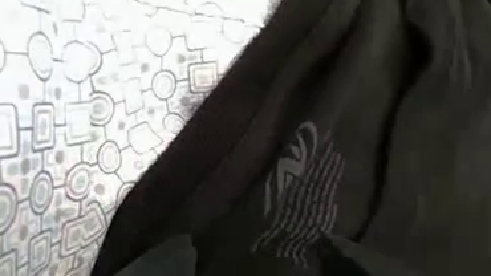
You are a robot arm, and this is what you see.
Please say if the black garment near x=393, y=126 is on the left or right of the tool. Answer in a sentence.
The black garment near x=393, y=126 lies to the gripper's right.
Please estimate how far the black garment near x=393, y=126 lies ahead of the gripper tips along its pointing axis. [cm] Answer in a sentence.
The forward distance from the fingertips along the gripper's axis to the black garment near x=393, y=126 is 7cm.
